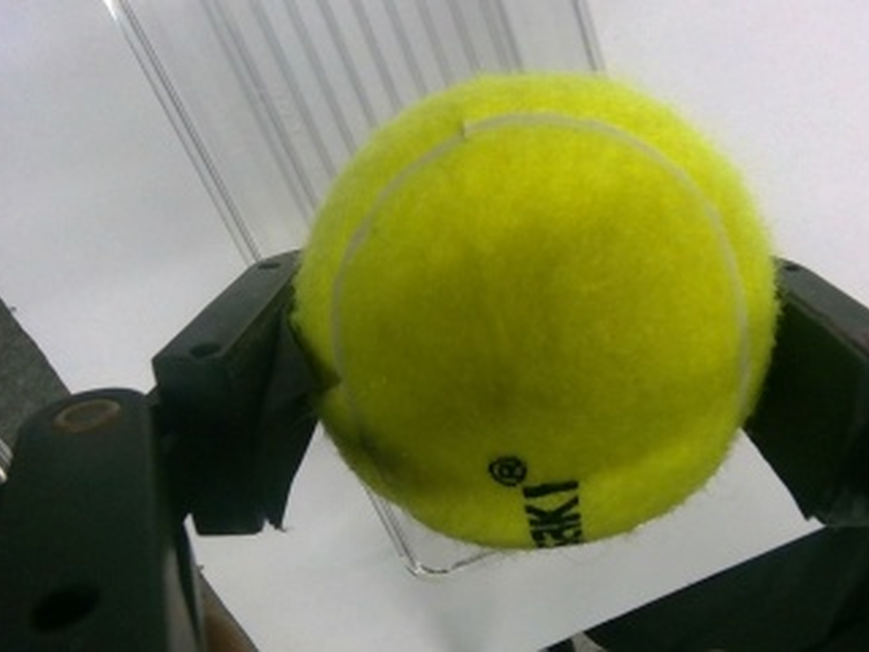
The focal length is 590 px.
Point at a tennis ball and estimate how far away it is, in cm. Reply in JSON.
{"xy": [533, 308], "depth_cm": 7.5}
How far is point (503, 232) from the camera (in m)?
0.07
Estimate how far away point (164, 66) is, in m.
0.19
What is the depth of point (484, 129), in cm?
7.4
